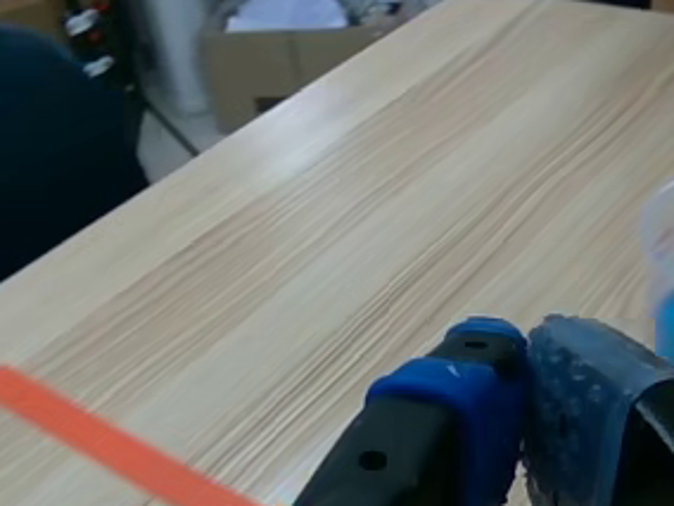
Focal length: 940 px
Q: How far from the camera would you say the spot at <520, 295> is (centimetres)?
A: 45.5
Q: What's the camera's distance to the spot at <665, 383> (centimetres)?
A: 9.9
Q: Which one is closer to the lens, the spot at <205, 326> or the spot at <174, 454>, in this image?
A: spot at <174, 454>
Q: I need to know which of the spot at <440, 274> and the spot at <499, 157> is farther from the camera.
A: spot at <499, 157>
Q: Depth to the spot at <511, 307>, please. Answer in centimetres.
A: 44.9
